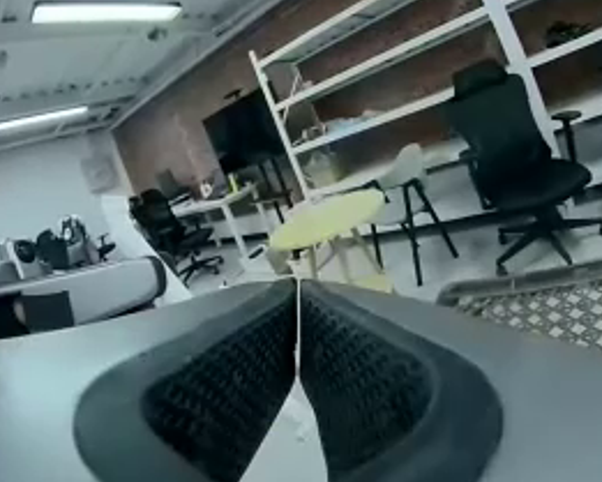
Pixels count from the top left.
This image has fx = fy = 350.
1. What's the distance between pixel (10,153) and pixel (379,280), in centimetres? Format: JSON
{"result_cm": 589.1}
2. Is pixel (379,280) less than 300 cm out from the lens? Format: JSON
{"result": true}
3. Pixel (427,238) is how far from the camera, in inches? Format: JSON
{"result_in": 100.5}
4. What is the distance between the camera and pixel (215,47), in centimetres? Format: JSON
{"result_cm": 365.6}
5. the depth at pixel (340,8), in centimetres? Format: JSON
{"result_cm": 265.6}
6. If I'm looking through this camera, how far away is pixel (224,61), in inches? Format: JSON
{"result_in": 148.2}
